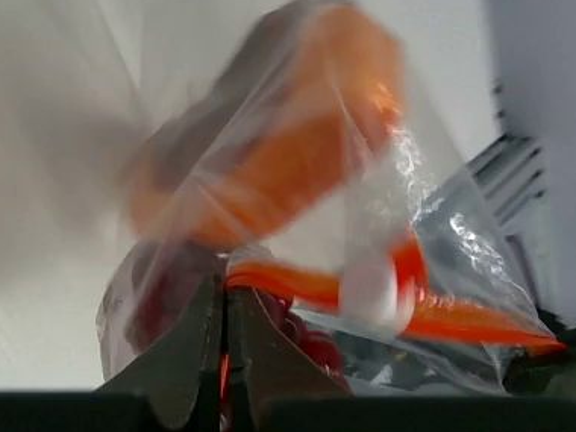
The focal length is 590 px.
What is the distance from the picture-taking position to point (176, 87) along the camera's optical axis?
389 mm

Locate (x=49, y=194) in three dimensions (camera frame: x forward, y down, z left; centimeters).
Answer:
(34.0, -1.3, 14.2)

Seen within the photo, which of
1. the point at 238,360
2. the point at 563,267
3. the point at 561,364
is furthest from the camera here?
the point at 563,267

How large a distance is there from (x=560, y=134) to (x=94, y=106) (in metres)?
0.582

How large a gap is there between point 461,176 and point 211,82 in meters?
0.337

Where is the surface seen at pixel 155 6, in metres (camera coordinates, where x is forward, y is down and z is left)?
(0.369, -0.133, 0.085)

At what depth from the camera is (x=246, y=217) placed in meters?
0.164

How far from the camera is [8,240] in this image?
328mm

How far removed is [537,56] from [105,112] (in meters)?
0.538

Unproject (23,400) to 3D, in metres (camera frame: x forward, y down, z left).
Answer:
(0.033, 0.011, 0.015)

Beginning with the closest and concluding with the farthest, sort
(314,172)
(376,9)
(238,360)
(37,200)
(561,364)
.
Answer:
(238,360), (314,172), (561,364), (37,200), (376,9)

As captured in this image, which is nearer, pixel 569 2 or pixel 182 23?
pixel 182 23

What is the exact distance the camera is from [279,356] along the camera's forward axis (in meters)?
0.093

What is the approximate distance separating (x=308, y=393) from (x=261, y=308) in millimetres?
41

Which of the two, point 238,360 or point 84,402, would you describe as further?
point 238,360

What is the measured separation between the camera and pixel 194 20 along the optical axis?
1.282 ft

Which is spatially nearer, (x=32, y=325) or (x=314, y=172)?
(x=314, y=172)

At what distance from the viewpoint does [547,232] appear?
81.3 cm

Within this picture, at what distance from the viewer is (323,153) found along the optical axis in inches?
6.47

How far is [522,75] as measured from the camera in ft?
2.366

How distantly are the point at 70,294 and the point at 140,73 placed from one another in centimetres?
14.7

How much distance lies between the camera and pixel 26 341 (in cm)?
34.4

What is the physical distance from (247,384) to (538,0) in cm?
69.8
